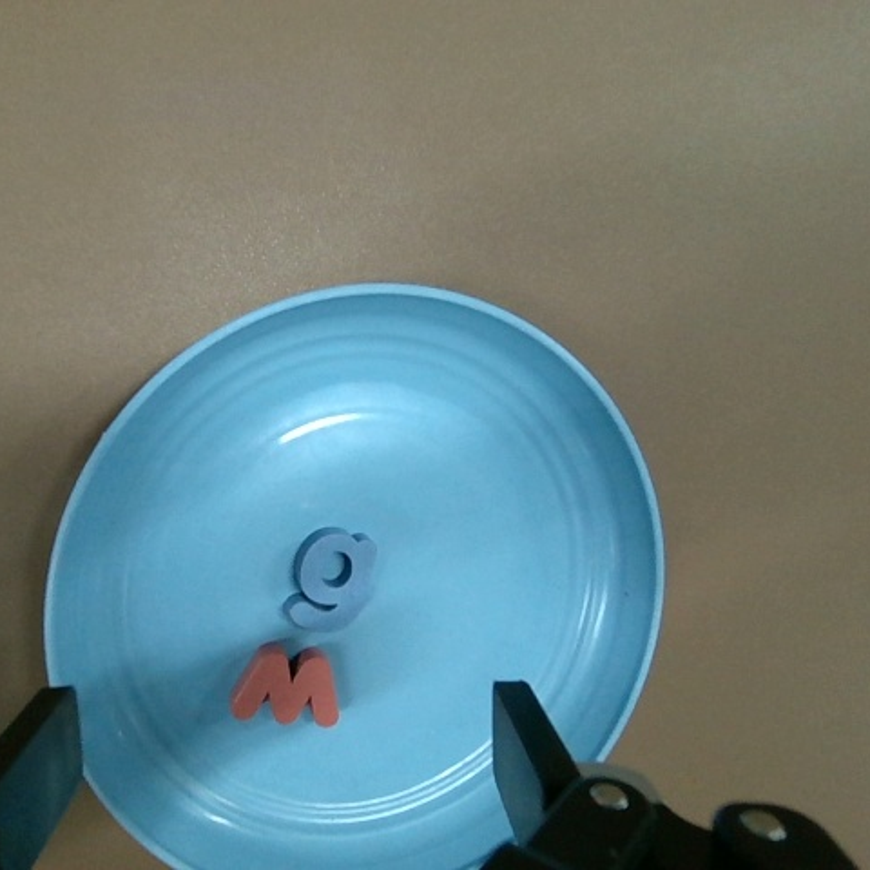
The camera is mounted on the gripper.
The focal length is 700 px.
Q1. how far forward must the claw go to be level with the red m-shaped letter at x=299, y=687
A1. approx. 2.3 in

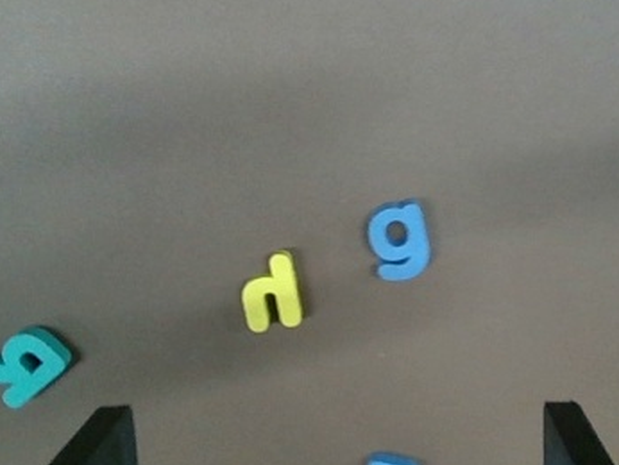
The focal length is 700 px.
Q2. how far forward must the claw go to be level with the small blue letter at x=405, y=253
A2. approx. 5.2 in

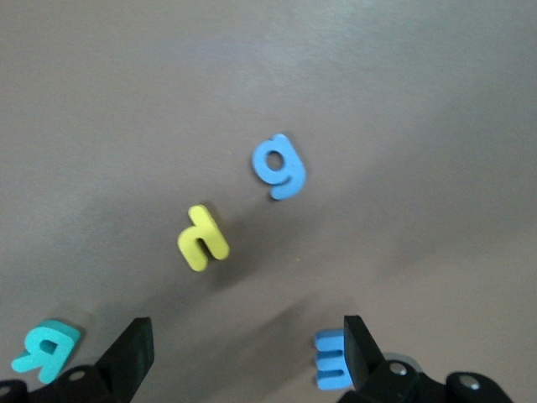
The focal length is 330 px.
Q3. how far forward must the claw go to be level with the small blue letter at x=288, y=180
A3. approx. 1.0 in

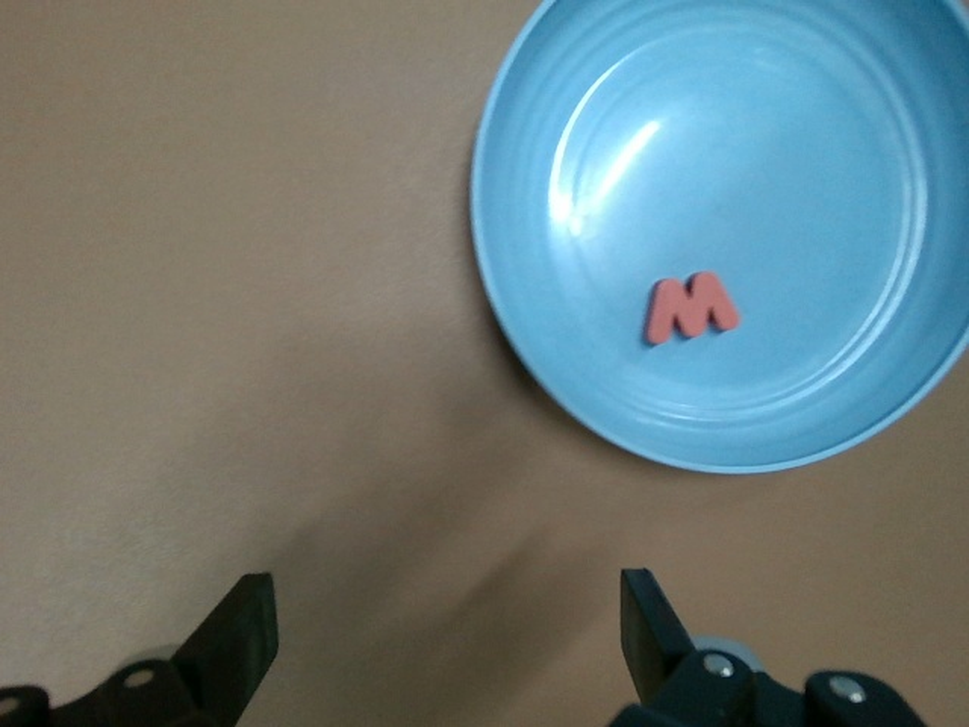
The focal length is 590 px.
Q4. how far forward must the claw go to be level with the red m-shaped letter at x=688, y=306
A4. approx. 2.6 in

